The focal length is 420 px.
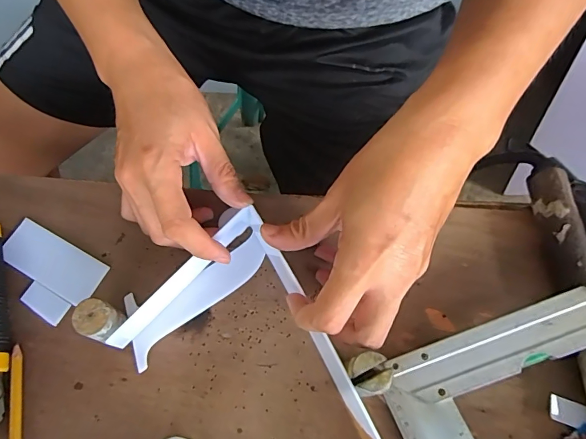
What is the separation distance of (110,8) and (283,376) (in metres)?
0.294

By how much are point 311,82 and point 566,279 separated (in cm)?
28.1

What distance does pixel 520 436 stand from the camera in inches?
12.01

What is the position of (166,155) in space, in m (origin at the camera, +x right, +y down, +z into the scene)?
(-0.085, -0.043, 0.267)

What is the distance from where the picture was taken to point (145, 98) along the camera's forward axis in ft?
0.909

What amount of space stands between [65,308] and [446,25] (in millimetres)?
459

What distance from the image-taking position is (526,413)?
310mm

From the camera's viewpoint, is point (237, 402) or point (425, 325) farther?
point (425, 325)

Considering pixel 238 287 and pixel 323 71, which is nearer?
pixel 238 287

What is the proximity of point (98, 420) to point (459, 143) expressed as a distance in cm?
30.0

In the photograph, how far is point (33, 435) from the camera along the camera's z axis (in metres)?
0.276

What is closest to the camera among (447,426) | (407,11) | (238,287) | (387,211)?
(387,211)

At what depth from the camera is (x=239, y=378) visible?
0.304 m

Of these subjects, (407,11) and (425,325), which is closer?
(425,325)

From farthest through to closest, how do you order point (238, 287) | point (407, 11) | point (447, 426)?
point (407, 11), point (238, 287), point (447, 426)

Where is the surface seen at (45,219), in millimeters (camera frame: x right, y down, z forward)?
(-217, 0, 340)

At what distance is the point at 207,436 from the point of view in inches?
11.25

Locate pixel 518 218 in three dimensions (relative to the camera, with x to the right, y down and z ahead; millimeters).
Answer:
(180, -2, 368)

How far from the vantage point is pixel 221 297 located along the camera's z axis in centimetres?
32.5

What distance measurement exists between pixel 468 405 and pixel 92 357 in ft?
0.887

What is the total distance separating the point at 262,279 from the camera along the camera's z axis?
1.095 ft

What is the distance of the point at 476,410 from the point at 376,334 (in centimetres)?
10.3

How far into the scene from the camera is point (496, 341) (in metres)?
0.303
